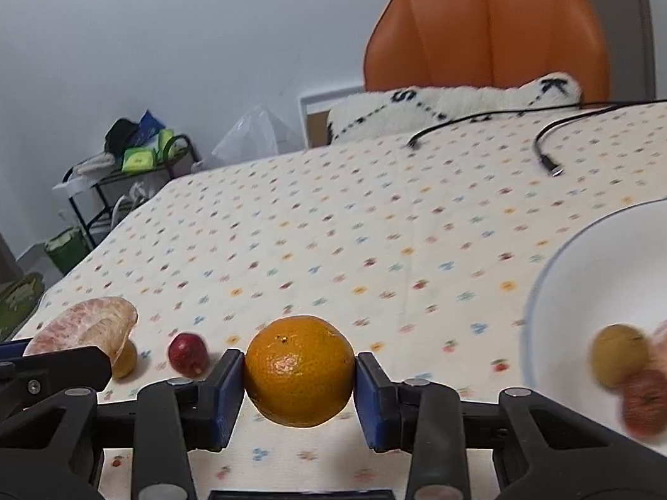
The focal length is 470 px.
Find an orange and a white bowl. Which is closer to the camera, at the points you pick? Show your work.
Orange: pixel (300, 369), depth ≈ 12.8 cm
White bowl: pixel (604, 242), depth ≈ 19.9 cm
Compare the depths: 12.8 < 19.9
Closer to the camera: orange
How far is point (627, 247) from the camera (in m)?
0.197
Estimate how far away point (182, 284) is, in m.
0.354
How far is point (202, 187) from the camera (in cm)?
53.5
